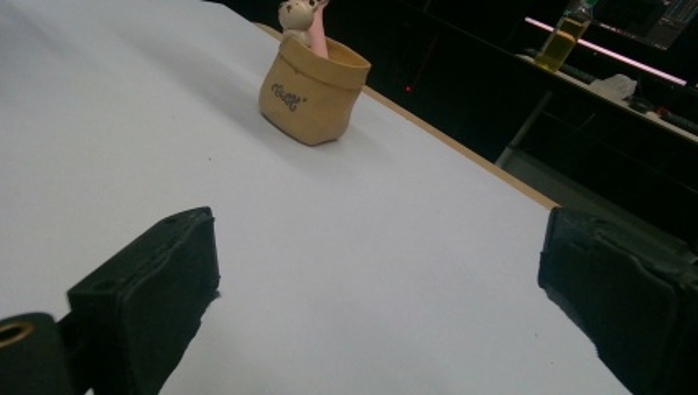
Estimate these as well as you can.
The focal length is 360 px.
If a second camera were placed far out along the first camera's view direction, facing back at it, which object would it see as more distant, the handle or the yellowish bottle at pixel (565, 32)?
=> The handle.
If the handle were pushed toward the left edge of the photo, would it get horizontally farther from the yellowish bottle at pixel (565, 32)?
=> Yes.
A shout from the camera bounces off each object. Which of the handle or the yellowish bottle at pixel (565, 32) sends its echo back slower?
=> The yellowish bottle.
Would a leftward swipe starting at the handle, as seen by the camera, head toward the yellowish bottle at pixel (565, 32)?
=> No.
